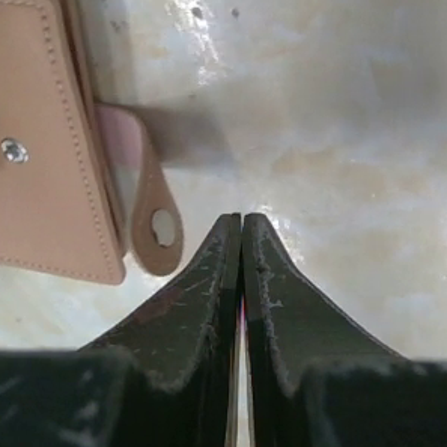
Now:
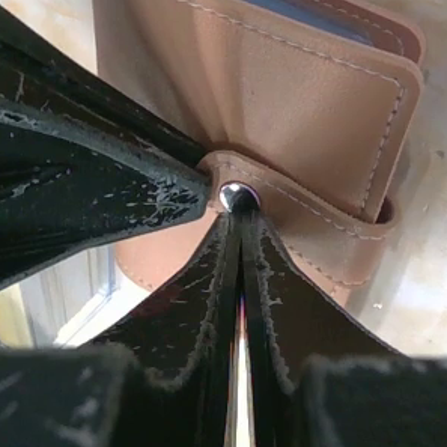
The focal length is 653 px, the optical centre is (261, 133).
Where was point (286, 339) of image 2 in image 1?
on the gripper
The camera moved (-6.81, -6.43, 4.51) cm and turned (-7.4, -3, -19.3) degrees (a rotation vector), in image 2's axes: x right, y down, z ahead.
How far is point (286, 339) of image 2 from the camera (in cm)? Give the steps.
In image 1: it moves with the camera, so can't triangulate
Depth ≈ 7.8 cm
